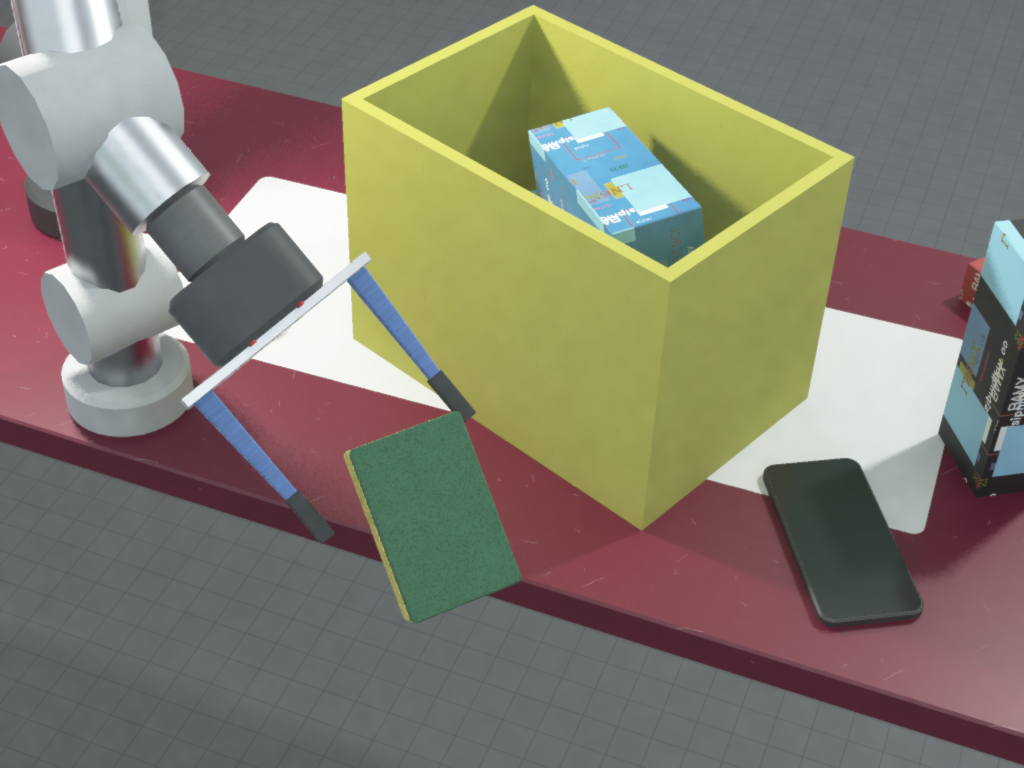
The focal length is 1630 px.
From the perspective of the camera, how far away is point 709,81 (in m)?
3.160

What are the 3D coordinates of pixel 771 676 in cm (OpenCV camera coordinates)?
(17.1, 19.3, 107.8)

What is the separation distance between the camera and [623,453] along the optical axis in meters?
1.121

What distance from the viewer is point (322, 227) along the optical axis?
4.638ft

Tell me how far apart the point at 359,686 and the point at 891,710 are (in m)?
1.078

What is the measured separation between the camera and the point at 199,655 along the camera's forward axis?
2.057m

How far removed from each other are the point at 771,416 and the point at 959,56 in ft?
7.404

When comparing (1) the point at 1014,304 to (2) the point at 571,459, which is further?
(2) the point at 571,459

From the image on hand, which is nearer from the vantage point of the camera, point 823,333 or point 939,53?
point 823,333

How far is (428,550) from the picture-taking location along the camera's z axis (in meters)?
0.909

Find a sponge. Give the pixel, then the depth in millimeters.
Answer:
(432, 517), 911 millimeters

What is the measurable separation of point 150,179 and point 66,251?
0.278 metres

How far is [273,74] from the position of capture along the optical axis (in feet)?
10.285

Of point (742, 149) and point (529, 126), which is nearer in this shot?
point (742, 149)

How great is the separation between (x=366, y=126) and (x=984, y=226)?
1904 millimetres

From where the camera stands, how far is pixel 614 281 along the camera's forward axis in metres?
1.042

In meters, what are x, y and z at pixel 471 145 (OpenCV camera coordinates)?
(-0.032, -0.187, 1.279)

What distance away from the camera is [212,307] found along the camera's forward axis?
34.90 inches
